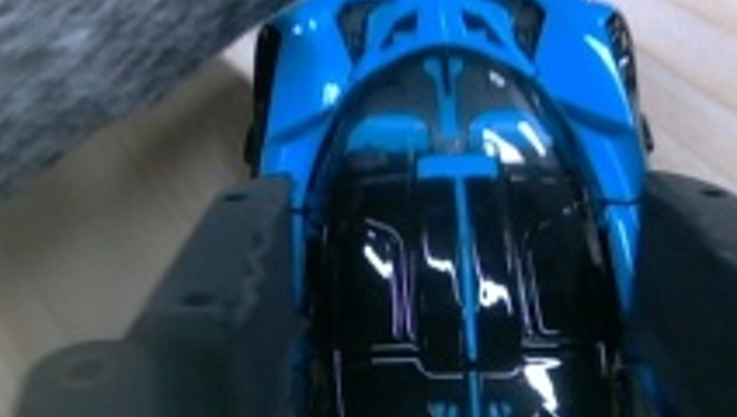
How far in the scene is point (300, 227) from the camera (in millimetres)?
100

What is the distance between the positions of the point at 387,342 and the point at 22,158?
5.4 cm

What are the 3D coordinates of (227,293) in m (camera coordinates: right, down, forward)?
(-0.013, 0.008, 0.071)

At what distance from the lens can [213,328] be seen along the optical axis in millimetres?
67

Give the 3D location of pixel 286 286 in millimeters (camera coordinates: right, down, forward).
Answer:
(-9, 9, 88)

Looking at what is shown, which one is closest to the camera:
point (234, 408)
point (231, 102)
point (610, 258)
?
point (234, 408)

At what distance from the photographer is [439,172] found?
91 mm

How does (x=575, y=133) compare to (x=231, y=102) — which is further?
(x=231, y=102)

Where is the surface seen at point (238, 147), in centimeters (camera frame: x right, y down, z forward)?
(-2.6, -1.2, 15.2)

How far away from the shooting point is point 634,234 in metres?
0.095

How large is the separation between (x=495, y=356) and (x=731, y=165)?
86 millimetres

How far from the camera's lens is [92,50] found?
104mm

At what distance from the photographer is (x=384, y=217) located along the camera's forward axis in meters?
0.090

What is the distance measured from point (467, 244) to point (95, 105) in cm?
5.5

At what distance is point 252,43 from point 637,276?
104 mm

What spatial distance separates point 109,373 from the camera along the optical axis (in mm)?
63

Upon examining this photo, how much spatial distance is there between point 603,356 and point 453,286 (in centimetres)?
1.8

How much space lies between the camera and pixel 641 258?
0.088m

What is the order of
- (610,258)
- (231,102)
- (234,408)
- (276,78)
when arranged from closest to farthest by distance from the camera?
(234,408)
(610,258)
(276,78)
(231,102)

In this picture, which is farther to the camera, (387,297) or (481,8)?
(481,8)

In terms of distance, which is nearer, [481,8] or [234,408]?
[234,408]

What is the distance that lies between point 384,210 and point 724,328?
3.9cm

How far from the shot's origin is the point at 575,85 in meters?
0.110
